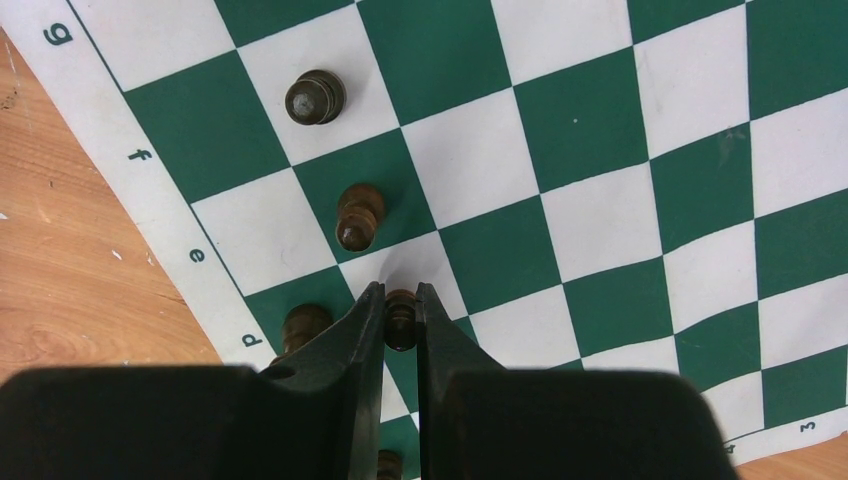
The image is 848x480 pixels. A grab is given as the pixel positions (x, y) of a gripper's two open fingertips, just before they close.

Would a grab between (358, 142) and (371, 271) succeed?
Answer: Yes

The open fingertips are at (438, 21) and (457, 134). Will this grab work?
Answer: No

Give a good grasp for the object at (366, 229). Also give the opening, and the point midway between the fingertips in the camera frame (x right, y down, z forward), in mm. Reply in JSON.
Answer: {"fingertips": [[348, 162], [367, 255]], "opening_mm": 32, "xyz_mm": [-20, -9, 140]}

